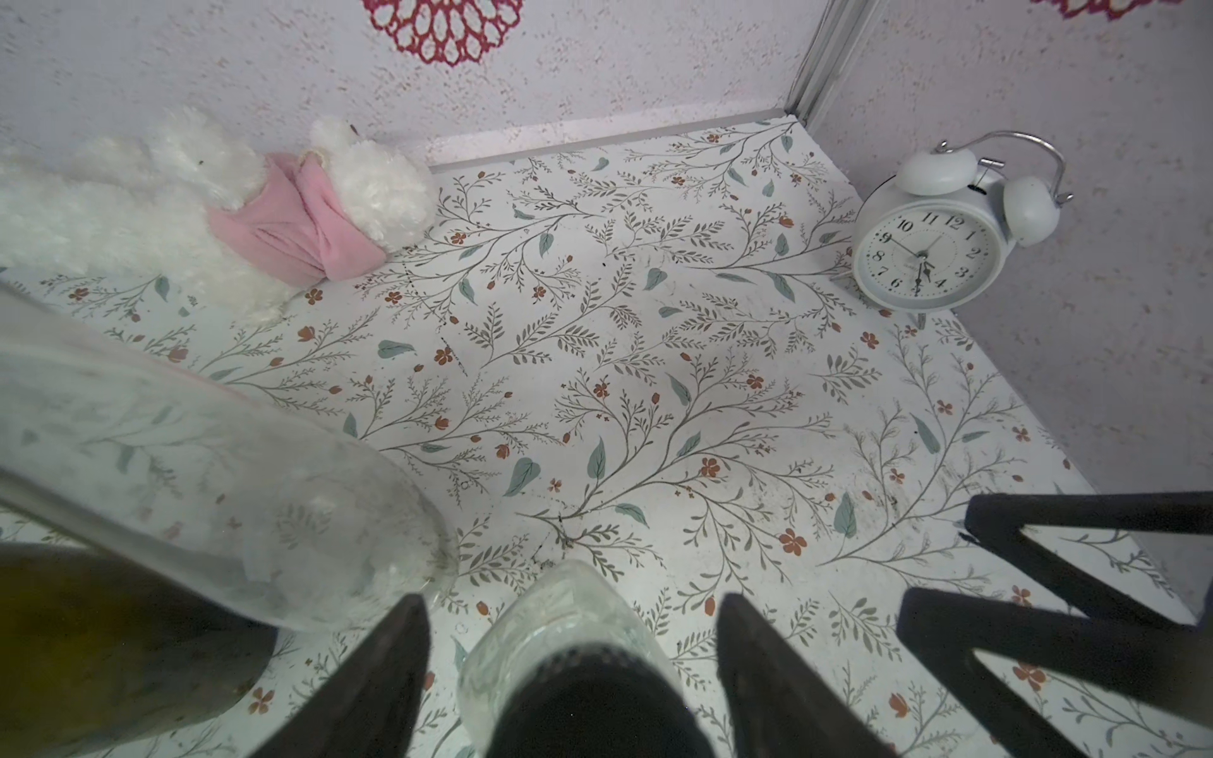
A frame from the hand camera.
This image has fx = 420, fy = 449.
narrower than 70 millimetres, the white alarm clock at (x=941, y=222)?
no
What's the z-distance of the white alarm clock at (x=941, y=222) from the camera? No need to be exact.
345 millimetres, roughly.
